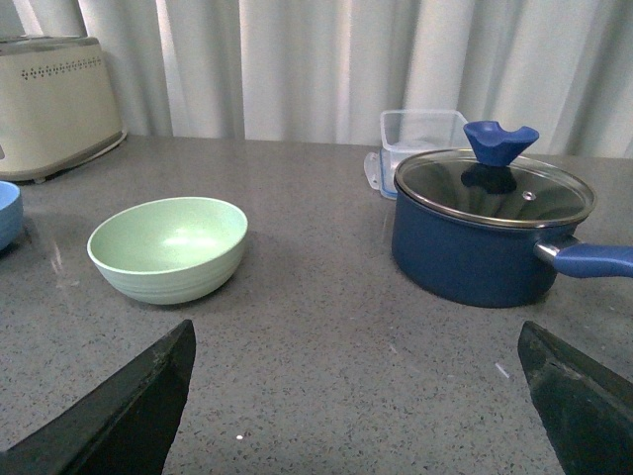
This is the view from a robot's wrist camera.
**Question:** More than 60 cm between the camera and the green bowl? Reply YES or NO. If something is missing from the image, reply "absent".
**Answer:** NO

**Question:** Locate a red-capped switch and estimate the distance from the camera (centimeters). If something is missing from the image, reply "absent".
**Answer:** absent

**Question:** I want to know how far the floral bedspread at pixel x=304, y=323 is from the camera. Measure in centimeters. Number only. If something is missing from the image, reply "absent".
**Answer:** absent

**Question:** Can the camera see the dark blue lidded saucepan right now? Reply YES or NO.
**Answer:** YES

